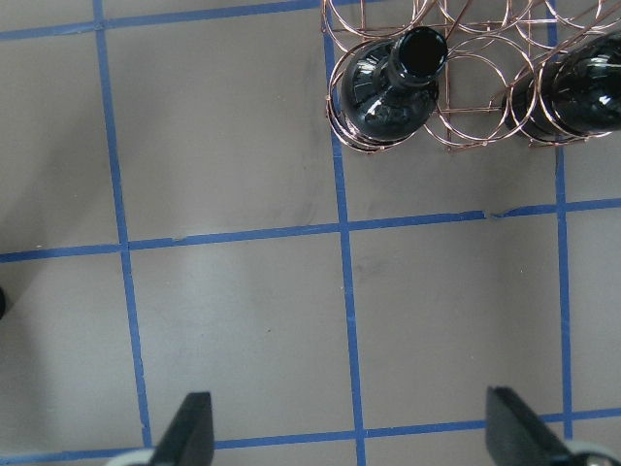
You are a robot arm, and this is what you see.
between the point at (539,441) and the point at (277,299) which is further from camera The point at (277,299)
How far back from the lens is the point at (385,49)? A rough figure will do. 0.31 m
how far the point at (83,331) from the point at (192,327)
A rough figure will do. 0.12 m
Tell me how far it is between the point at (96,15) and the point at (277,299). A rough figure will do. 0.36 m
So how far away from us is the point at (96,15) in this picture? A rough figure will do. 0.47 m
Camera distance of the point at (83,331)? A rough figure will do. 0.51 m
